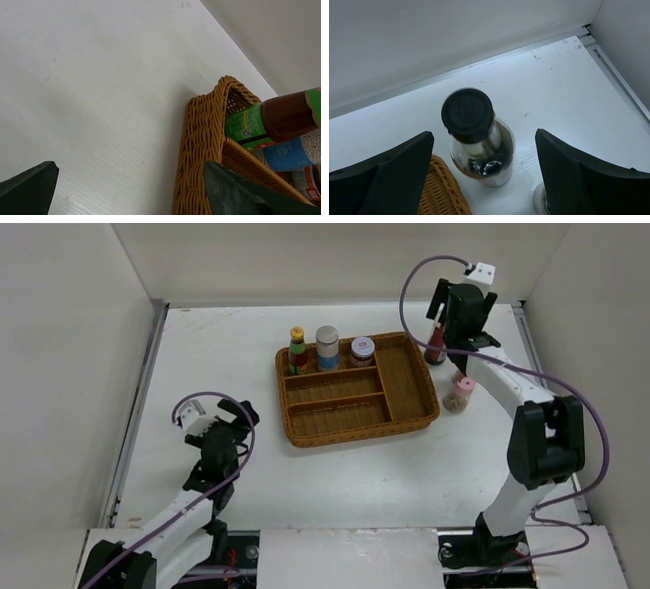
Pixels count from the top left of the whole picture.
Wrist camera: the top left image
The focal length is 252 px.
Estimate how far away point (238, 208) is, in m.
0.098
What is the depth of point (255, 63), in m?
0.569
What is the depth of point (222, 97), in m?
0.298
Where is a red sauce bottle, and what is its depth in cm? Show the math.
Location: (284, 116)
Edges: (283, 96), (293, 138)
Size in the image = sqrt((293 - 283)**2 + (138 - 96)**2) = 43 px
Actual size ~ 4.8 cm
Depth = focal length * actual size / size in the image = 252 * 4.8 / 43 = 28.1 cm
